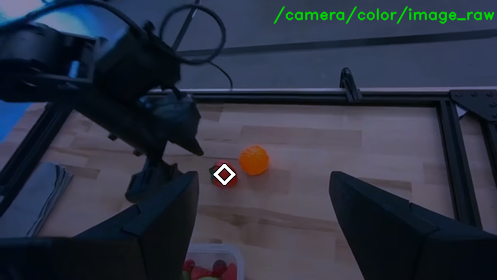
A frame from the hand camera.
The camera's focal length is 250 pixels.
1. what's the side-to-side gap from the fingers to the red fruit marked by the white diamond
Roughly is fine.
5 cm to the left
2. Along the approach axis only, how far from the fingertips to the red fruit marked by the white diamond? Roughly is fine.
around 29 cm
